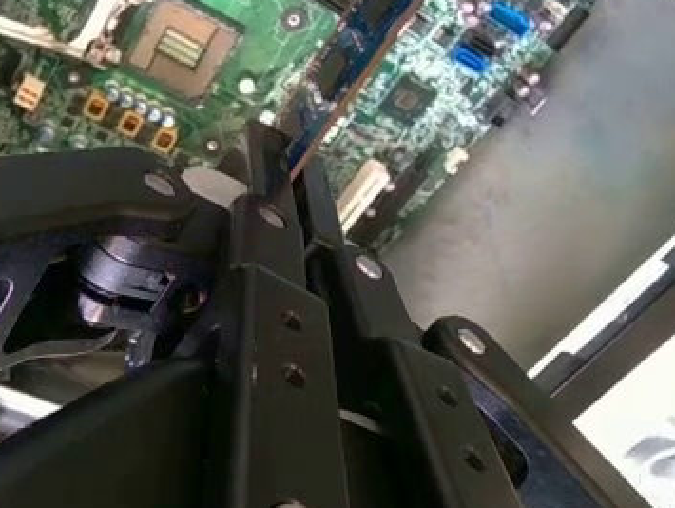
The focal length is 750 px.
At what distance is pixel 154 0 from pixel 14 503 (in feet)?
0.967

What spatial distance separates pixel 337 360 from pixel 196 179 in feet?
0.131

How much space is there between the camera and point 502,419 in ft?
0.363

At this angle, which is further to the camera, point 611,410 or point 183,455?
point 611,410

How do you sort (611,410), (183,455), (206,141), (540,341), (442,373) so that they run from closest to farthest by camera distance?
(183,455)
(442,373)
(611,410)
(540,341)
(206,141)

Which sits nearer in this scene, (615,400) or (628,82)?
(615,400)

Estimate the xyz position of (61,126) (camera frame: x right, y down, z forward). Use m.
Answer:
(-0.134, -0.062, 0.349)

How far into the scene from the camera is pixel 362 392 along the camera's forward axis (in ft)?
0.337

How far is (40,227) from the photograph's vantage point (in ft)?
0.290

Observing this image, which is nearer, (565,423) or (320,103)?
(565,423)

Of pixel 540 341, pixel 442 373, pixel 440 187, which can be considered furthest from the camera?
pixel 440 187

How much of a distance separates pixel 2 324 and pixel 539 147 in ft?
1.001

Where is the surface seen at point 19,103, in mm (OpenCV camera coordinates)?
(-145, -68, 325)

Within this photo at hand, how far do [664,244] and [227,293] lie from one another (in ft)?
0.652

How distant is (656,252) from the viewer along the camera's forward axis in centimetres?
25.9

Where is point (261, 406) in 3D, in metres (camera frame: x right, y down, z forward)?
(-0.008, 0.015, 0.077)

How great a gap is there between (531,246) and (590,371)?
79mm

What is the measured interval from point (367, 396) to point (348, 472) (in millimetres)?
17

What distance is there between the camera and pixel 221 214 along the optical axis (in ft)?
0.403

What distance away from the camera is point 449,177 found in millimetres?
410

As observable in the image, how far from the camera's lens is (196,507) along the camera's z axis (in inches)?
2.76

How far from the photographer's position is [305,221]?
137mm

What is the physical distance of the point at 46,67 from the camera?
32.9cm
